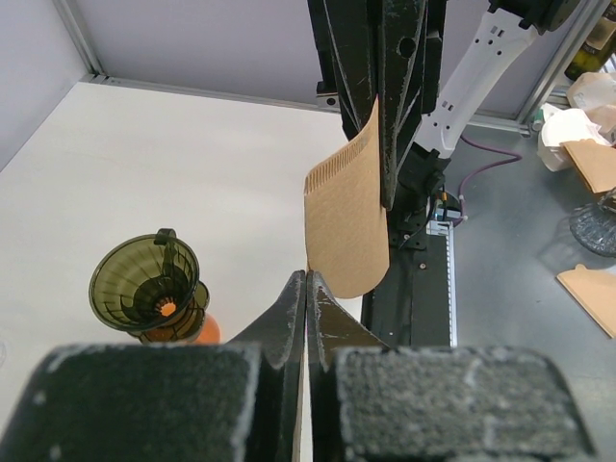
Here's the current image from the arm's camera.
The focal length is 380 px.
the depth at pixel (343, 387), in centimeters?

It's roughly 3.5 centimeters from the lens.

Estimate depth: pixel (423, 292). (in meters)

0.592 meters from the camera.

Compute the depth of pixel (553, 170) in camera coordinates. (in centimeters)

I'd say 75.1 centimeters.

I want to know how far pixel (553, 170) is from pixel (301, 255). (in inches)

My estimate is 21.5 inches.

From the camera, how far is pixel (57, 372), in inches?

1.3 inches.

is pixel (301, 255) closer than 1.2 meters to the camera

yep

